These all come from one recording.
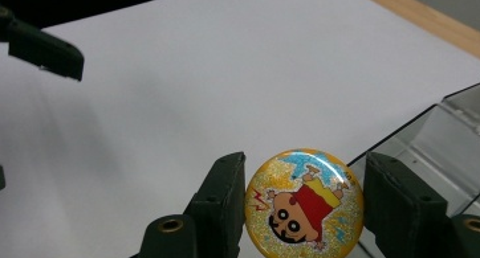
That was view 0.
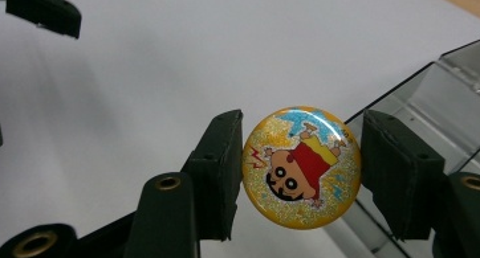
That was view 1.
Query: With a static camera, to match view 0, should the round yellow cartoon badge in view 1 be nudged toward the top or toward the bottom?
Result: toward the bottom
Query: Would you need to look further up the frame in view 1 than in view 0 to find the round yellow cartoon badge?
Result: yes
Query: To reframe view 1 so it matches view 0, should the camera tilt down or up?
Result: up
